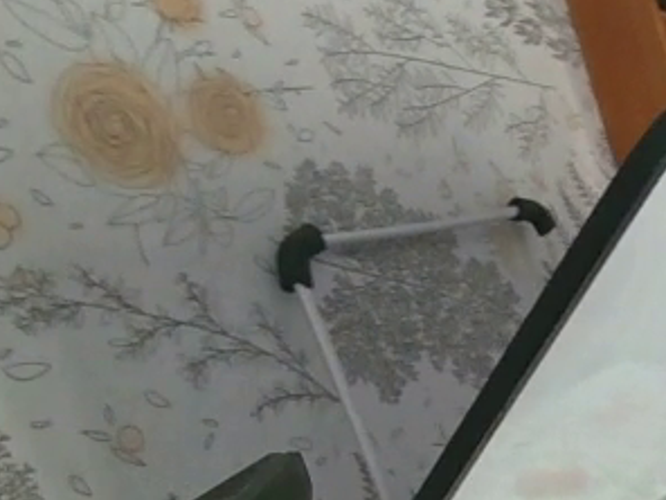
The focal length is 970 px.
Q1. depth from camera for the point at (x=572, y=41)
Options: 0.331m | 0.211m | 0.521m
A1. 0.521m

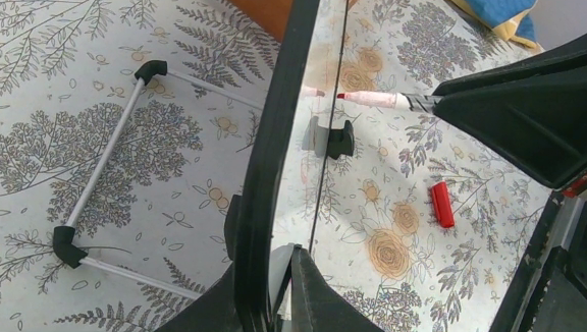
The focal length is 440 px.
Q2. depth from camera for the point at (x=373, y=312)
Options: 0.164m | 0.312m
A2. 0.312m

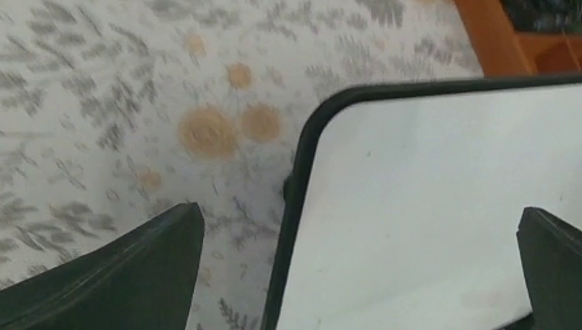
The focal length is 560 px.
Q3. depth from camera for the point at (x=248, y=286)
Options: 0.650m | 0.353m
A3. 0.353m

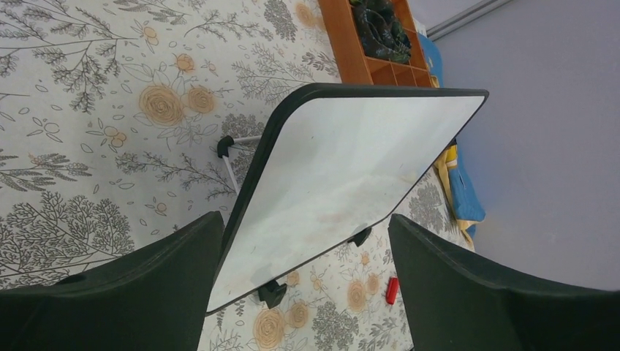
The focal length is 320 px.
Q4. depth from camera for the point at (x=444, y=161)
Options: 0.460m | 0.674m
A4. 0.674m

